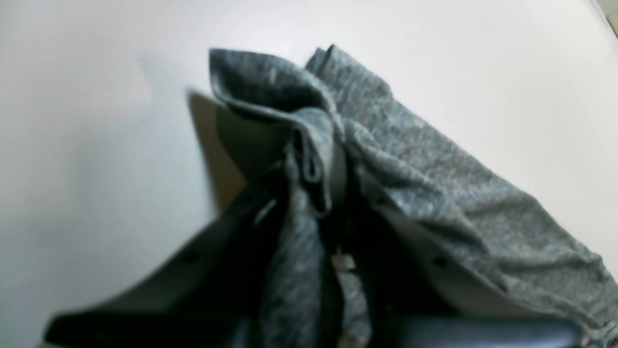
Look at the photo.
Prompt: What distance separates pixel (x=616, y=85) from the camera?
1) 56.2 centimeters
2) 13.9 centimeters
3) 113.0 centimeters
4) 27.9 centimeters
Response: 4) 27.9 centimeters

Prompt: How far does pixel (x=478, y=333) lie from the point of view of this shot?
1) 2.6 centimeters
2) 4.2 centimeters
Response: 2) 4.2 centimeters

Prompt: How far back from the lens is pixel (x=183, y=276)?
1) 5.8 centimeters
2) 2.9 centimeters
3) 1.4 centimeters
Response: 1) 5.8 centimeters

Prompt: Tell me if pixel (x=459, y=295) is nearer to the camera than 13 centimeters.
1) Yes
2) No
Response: 1) Yes

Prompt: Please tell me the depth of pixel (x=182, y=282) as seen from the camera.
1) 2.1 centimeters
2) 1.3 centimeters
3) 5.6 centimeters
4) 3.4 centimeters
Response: 3) 5.6 centimeters

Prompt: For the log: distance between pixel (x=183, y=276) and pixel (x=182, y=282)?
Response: 0.2 centimeters

